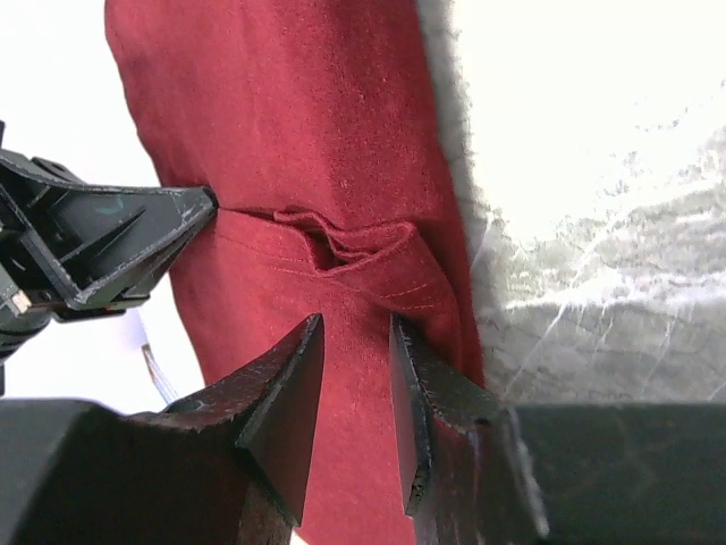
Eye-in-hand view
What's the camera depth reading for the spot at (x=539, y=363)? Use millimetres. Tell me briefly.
The z-distance from the camera to the spot at (x=539, y=363) is 115 mm.
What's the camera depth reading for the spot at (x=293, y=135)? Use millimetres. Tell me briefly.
The z-distance from the camera to the spot at (x=293, y=135) is 146 mm.
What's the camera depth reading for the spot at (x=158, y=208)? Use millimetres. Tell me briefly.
The z-distance from the camera to the spot at (x=158, y=208) is 236 mm.
